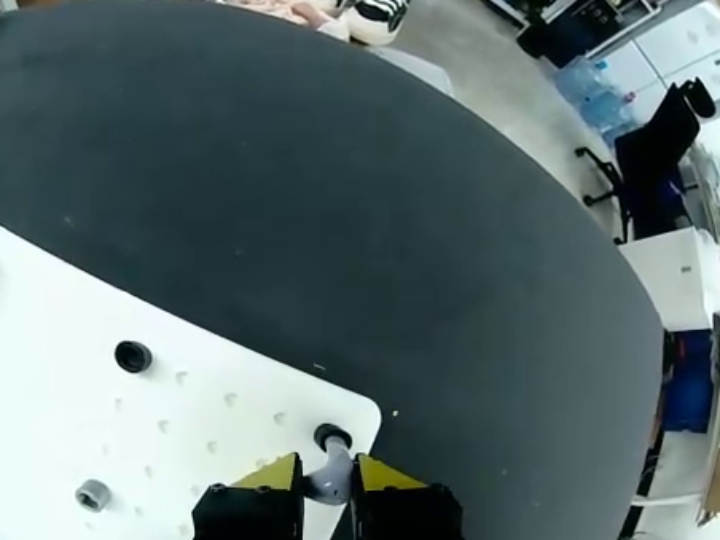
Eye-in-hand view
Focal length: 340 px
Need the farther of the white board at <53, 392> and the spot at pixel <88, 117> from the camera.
the spot at pixel <88, 117>
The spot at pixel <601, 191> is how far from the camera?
180.0 cm
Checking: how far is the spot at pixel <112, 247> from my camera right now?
11.3 cm
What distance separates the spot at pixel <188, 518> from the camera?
9.0 cm
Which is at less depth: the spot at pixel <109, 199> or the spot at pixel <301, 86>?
the spot at pixel <109, 199>
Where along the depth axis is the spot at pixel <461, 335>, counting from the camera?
16.3 cm
